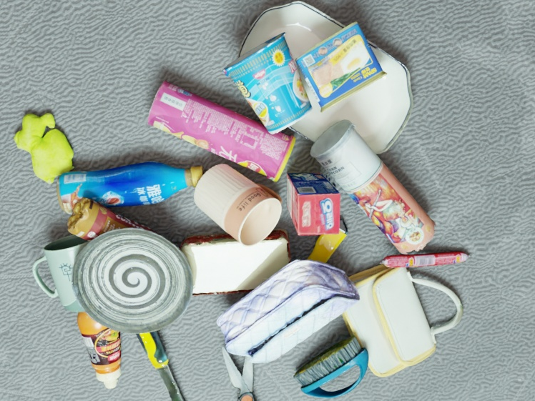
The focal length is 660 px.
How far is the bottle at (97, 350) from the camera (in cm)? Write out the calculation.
Edge pixels: (84, 312), (111, 388)
Real size ≈ 13.2 cm
Size in the image = √((111 − 84)² + (388 − 312)²) = 81 px
Distance = focal length × real size ÷ size in the image = 660 × 13.2 ÷ 81 = 107.6 cm
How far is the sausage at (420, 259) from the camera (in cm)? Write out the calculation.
Edge pixels: (381, 262), (468, 257)
Real size ≈ 13.4 cm
Size in the image = √((468 − 381)² + (262 − 257)²) = 87 px
Distance = focal length × real size ÷ size in the image = 660 × 13.4 ÷ 87 = 101.7 cm
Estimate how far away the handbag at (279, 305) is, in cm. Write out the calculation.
Edge pixels: (225, 350), (342, 270)
Real size ≈ 21.2 cm
Size in the image = √((342 − 225)² + (350 − 270)²) = 142 px
Distance = focal length × real size ÷ size in the image = 660 × 21.2 ÷ 142 = 98.5 cm
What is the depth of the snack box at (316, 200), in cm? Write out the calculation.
Edge pixels: (313, 173), (313, 235)
Real size ≈ 8.7 cm
Size in the image = 235 − 173 = 62 px
Distance = focal length × real size ÷ size in the image = 660 × 8.7 ÷ 62 = 92.6 cm
